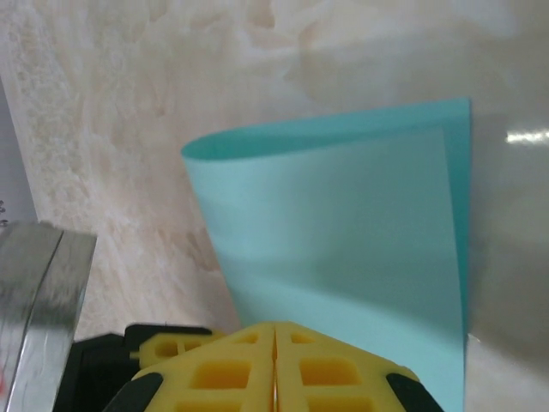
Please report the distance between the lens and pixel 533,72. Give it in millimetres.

About 68 millimetres from the camera.

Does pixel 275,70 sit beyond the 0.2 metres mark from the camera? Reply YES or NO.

NO

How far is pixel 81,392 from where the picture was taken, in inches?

5 inches from the camera.

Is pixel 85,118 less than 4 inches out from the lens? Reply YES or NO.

NO

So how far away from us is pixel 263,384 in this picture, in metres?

That's 0.06 metres.

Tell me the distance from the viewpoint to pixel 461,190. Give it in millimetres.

82 millimetres or so.

